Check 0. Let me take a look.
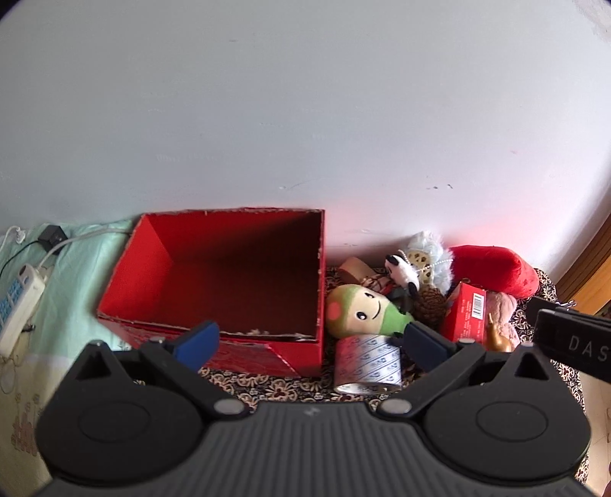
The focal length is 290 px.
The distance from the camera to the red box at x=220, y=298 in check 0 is 17.7 inches.
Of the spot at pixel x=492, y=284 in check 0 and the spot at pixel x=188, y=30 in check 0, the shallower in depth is the spot at pixel x=188, y=30 in check 0.
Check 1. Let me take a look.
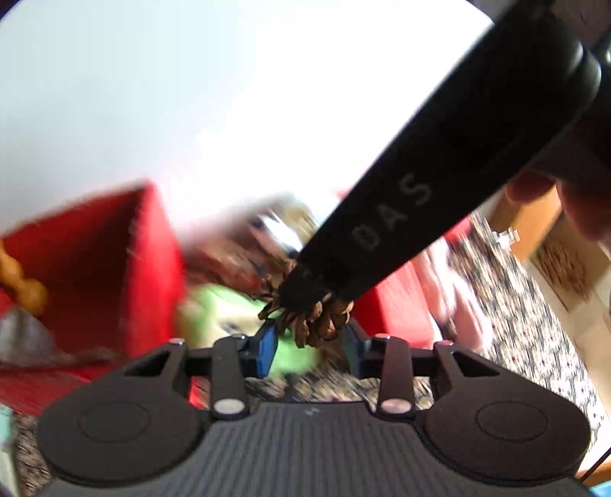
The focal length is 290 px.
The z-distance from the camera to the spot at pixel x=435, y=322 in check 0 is 15.0 inches.
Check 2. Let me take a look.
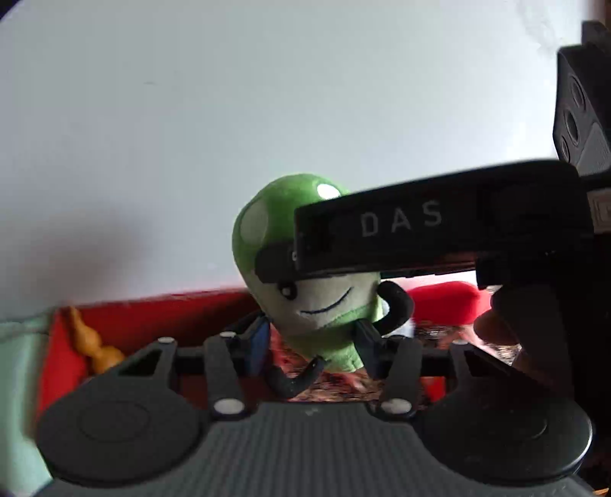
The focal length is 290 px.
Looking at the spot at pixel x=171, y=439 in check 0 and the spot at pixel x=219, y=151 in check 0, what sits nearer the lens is the spot at pixel x=171, y=439 in check 0.
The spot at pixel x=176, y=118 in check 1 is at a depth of 11.3 inches.
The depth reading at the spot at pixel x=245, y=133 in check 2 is 11.0 inches.
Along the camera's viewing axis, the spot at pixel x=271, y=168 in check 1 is 15.3 inches out.
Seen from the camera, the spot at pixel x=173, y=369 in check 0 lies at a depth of 2.9 inches.
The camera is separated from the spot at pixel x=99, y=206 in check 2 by 10.3 inches.
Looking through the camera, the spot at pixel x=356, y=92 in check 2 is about 11.1 inches away.
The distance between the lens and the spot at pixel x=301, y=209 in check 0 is 15.6 inches.
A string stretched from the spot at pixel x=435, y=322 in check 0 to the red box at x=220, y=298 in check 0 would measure 13.4 inches.
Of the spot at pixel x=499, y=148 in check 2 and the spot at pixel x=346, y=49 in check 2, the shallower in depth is the spot at pixel x=346, y=49 in check 2.
